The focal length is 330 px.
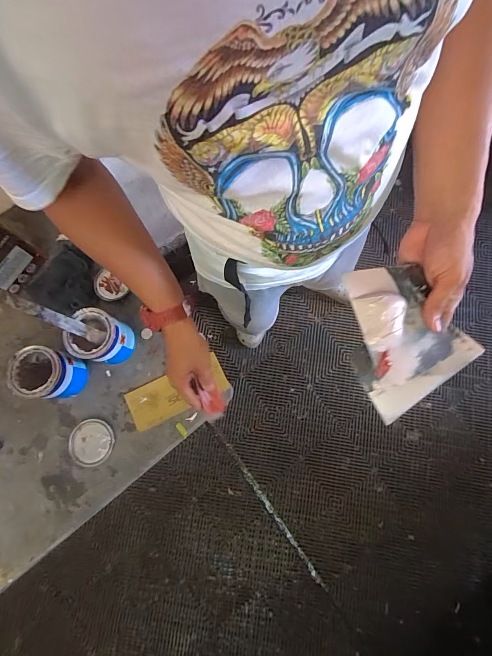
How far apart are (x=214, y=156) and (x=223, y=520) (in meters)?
1.34

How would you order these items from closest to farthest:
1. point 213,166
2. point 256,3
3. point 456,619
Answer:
point 256,3, point 213,166, point 456,619

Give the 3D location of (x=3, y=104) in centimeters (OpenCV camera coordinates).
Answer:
(-16.2, -15.0, 21.8)

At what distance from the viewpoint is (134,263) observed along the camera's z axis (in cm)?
42.4

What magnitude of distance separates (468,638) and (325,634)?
0.47 meters

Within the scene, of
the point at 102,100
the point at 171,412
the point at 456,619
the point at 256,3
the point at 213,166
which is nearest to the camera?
the point at 256,3

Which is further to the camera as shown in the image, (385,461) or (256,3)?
(385,461)

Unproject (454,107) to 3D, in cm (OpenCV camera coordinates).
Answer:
(21.3, -22.5, 33.3)

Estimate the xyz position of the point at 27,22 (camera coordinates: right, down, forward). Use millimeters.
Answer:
(-112, -156, 166)

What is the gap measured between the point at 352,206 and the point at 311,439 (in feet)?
3.75

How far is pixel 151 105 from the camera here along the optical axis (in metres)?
0.21

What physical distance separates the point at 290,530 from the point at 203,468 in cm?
41.0

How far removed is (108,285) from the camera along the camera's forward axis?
0.81 metres

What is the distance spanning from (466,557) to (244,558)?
83.3cm

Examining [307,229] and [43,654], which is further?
[43,654]

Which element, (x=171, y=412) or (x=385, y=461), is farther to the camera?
(x=385, y=461)

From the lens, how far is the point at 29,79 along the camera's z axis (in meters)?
0.20

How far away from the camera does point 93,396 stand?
0.77 metres

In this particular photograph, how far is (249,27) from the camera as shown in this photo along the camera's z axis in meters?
0.18

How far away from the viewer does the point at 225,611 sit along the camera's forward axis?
47.35 inches

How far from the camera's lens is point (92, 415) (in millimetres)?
756

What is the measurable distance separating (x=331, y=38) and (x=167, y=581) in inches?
62.13

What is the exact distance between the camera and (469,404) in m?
1.38
